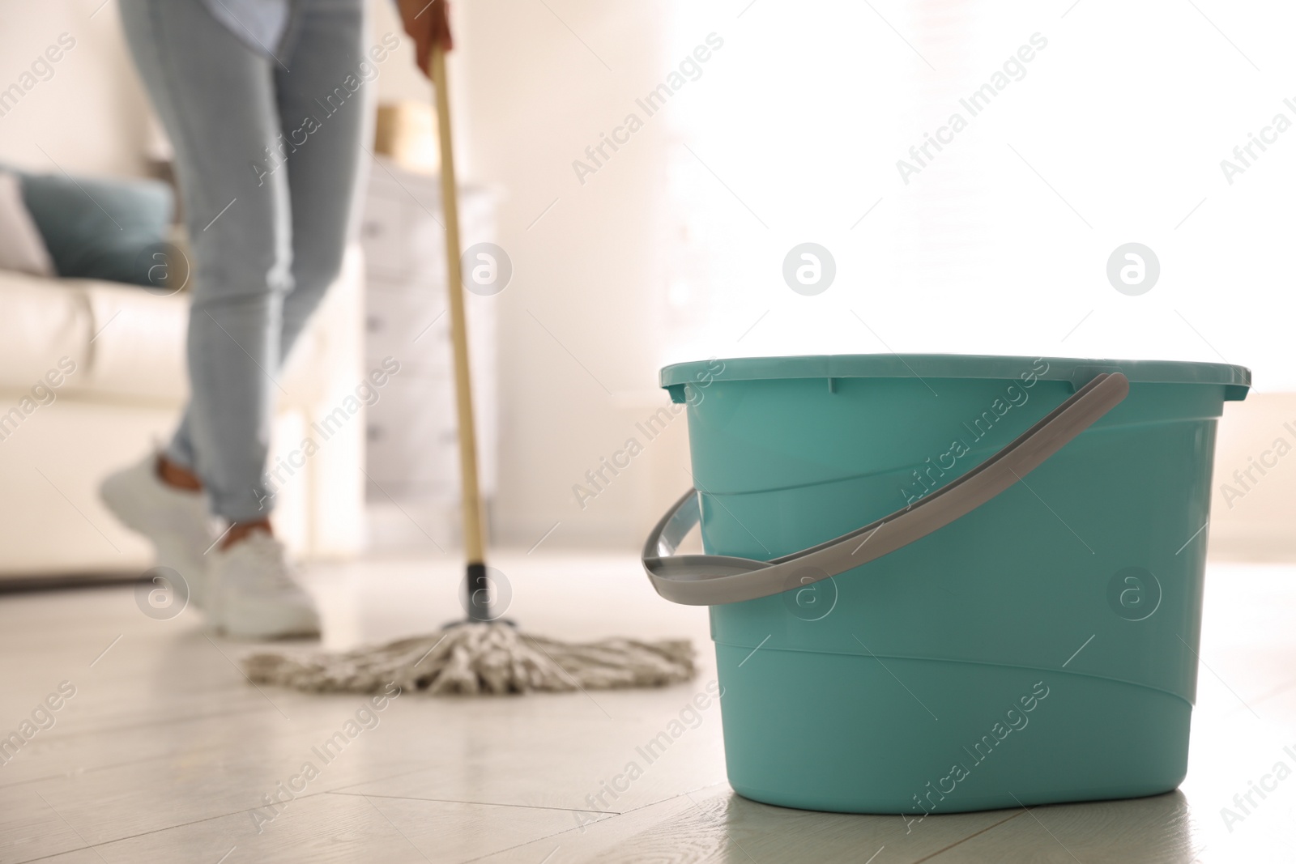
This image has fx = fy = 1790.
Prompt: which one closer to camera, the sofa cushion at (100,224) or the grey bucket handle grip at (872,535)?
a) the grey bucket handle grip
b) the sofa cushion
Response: a)

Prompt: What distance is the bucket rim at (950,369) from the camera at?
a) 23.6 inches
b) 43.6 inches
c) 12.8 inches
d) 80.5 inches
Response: b)

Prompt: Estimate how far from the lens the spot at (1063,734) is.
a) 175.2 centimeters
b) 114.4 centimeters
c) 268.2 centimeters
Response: b)

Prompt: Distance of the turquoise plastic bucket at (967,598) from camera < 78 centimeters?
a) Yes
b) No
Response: b)

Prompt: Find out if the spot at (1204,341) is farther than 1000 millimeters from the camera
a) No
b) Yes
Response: b)

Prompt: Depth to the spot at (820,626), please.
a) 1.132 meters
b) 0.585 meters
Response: a)

